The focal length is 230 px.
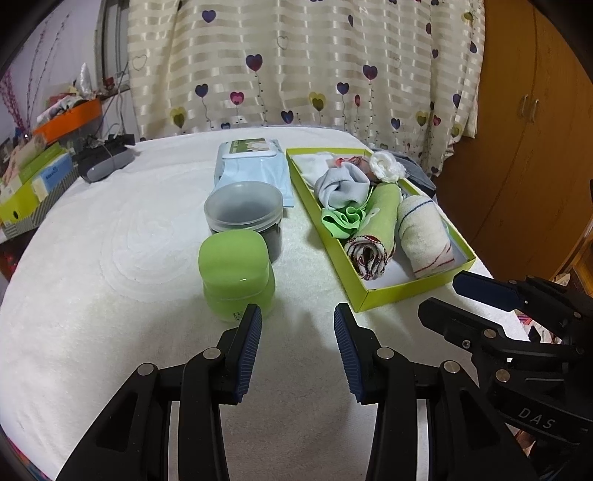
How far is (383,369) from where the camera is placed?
69 millimetres

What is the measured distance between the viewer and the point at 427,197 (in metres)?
0.192

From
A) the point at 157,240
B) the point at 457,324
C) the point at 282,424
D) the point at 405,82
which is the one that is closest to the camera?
the point at 457,324

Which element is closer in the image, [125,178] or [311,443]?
[311,443]

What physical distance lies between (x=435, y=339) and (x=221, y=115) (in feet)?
2.572

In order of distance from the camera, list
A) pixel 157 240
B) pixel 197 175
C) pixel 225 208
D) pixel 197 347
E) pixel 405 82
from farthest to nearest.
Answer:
pixel 405 82 > pixel 197 175 > pixel 157 240 > pixel 225 208 > pixel 197 347

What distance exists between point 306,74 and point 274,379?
0.821 m

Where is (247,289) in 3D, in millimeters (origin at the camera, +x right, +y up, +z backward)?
(-31, -25, -141)

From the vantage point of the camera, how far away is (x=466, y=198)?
0.801 m

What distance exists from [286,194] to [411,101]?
2.816ft

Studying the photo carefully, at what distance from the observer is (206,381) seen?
62mm

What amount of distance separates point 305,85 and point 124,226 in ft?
2.301

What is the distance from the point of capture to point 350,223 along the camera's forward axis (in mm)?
211

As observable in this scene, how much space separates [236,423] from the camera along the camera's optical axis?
0.384 ft

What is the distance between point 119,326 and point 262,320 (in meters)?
0.136

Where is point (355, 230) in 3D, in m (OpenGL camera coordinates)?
(0.053, 0.018, -0.198)

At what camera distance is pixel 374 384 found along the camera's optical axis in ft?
0.214

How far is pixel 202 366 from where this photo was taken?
0.068m

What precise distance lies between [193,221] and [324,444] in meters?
0.265

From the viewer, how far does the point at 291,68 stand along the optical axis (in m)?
0.554

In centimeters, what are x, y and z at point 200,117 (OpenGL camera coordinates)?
(-30.5, 42.9, -59.4)

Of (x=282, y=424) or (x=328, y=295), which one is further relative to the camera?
(x=328, y=295)

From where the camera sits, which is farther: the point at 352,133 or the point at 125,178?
the point at 352,133
